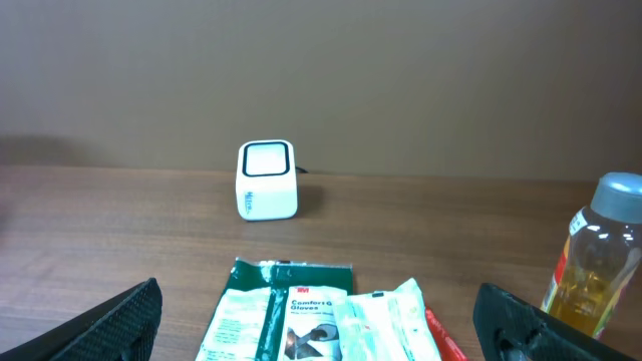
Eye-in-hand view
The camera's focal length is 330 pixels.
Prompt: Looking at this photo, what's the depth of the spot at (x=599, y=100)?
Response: Its depth is about 53.1cm.

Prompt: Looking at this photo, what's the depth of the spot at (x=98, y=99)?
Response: Its depth is about 64.1cm.

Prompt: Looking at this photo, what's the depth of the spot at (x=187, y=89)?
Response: Its depth is about 61.0cm.

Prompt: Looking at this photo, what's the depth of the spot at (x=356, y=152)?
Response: Its depth is about 62.3cm.

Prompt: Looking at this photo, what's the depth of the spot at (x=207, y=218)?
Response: Its depth is about 49.9cm.

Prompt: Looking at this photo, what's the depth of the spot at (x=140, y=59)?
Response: Its depth is about 59.5cm.

